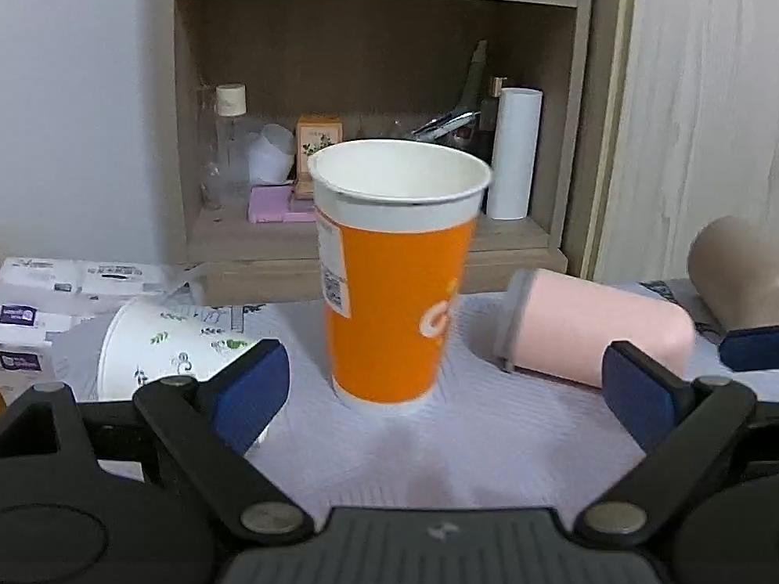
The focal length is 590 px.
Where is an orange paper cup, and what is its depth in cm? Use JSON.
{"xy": [394, 204], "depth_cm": 24.3}
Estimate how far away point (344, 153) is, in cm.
29.7
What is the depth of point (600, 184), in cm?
68.3
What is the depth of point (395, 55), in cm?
88.5
